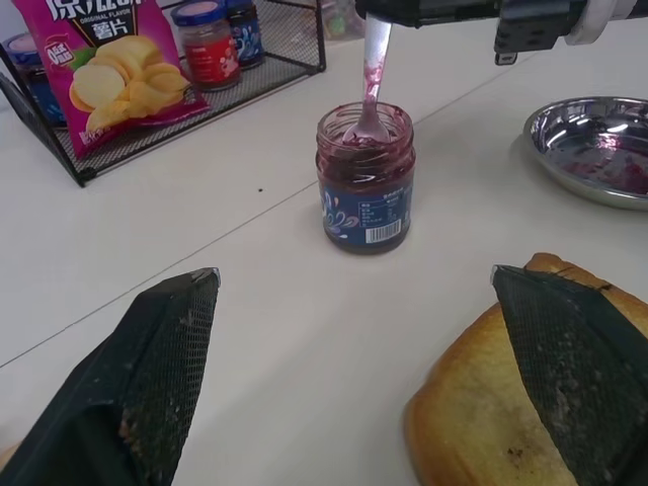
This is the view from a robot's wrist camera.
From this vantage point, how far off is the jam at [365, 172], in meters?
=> 0.21 m
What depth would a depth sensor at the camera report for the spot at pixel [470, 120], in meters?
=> 0.37 m
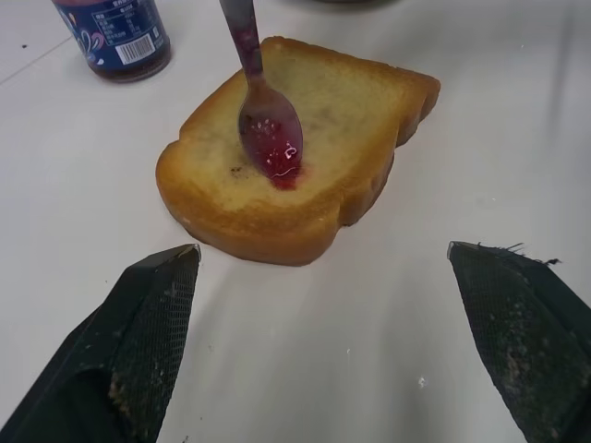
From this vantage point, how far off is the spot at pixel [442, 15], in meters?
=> 0.27 m
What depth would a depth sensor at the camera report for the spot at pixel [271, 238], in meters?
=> 0.15 m
